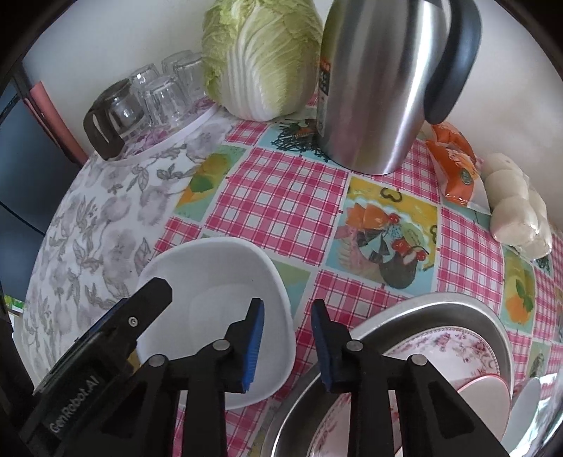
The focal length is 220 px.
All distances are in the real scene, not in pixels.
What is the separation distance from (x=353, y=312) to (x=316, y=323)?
0.284 feet

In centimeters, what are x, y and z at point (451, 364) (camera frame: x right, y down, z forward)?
(13.8, 9.7, 12.1)

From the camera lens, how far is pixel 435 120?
106mm

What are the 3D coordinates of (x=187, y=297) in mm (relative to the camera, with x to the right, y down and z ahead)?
(-86, 44, 173)

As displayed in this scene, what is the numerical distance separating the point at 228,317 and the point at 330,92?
23.3cm

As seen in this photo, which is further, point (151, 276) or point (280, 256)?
point (280, 256)

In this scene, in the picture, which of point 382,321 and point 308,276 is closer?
point 382,321

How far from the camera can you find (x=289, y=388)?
15.5 centimetres

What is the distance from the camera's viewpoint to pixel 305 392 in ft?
0.336

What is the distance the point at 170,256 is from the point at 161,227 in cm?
10.3

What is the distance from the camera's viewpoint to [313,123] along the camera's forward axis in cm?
27.2

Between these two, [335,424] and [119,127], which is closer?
[335,424]

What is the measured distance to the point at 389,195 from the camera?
0.220 m

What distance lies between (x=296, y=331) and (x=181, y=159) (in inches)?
10.04

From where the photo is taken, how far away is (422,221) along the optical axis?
20.5 cm

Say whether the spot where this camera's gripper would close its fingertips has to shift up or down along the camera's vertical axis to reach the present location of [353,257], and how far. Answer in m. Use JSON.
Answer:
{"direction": "up", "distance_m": 0.027}

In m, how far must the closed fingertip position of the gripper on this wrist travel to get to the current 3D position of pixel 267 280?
0.021

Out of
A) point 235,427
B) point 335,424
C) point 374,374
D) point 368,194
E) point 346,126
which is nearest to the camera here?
point 374,374

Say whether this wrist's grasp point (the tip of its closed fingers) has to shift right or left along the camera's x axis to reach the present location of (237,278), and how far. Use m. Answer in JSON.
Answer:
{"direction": "left", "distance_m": 0.041}

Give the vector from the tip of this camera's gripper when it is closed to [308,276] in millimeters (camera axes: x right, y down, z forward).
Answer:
(19, -11, 60)

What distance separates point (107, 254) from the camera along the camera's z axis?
0.204 m

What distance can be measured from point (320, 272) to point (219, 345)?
12.7 cm

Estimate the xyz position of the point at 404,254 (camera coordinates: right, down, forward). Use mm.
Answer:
(118, 7, 192)

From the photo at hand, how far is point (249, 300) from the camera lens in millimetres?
181

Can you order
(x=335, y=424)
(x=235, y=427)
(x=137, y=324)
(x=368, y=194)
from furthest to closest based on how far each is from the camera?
(x=368, y=194)
(x=235, y=427)
(x=335, y=424)
(x=137, y=324)

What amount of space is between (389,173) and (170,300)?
26.3cm

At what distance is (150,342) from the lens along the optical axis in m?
0.123
